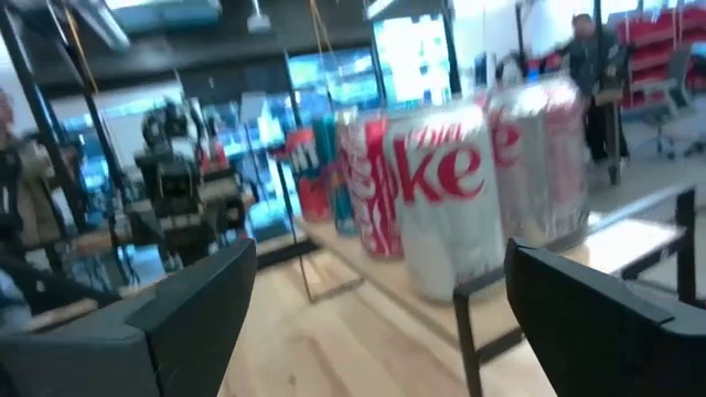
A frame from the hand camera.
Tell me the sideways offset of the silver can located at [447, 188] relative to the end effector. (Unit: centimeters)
right 5.1
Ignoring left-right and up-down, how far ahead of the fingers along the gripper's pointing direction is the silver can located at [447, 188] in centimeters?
11.9
